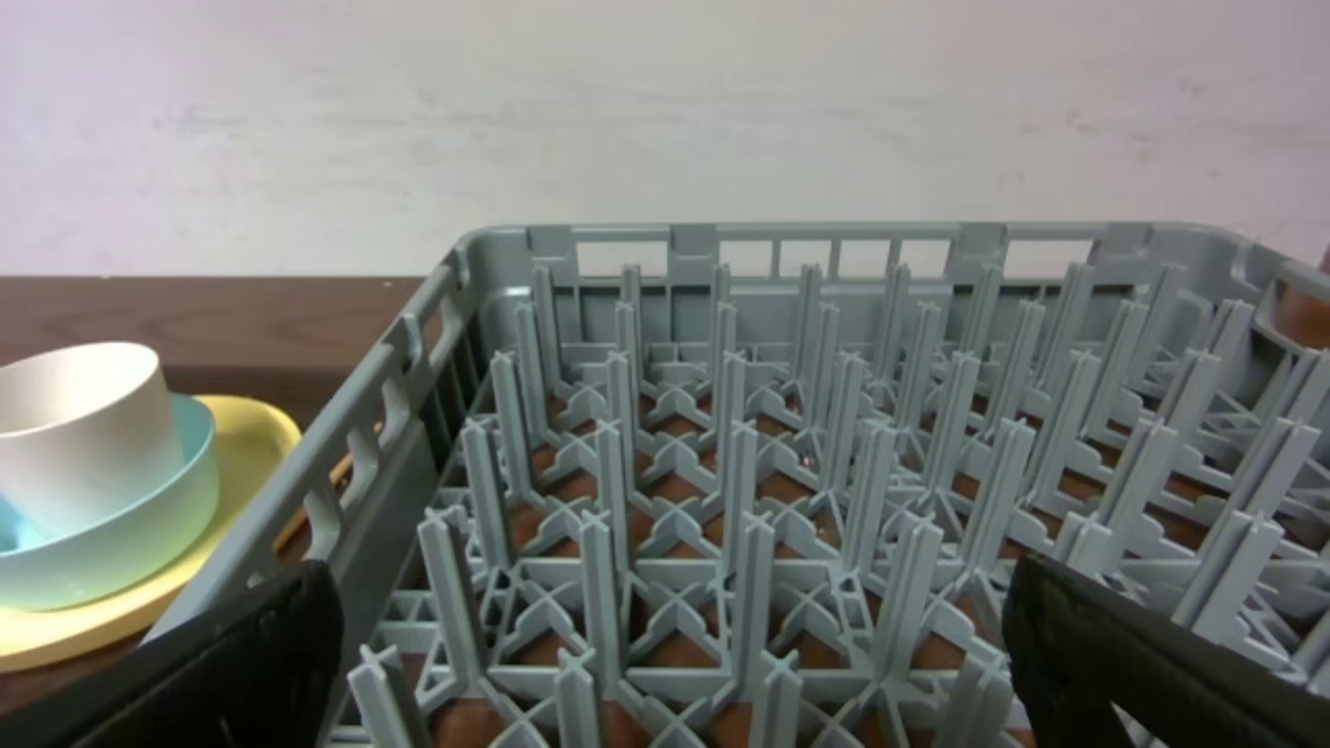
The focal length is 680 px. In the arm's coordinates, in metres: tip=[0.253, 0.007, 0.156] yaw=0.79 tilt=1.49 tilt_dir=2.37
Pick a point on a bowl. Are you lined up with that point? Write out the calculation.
Bowl: pixel (63, 572)
Going straight down, the gripper lands: below the picture
Gap right in the picture ≈ -0.255 m
Gap up in the picture ≈ 0.135 m
Picture right, in the arm's axes = (cos(yaw), sin(yaw)) = (cos(0.79), sin(0.79)) = (0.704, 0.710)
Picture up, in the arm's axes = (-sin(yaw), cos(yaw)) = (-0.710, 0.704)
Move = gap right × picture right + gap up × picture up = -0.255 × (0.704, 0.710) + 0.135 × (-0.710, 0.704) = (-0.275, -0.086) m
New position = tip + move = (0.253, 0.007) + (-0.275, -0.086) = (-0.022, -0.079) m
Length of the move = √((-0.275)² + (-0.086)²) = 0.288 m
Lined up (within 0.02 m)? 0.288 ≥ 0.02, so no
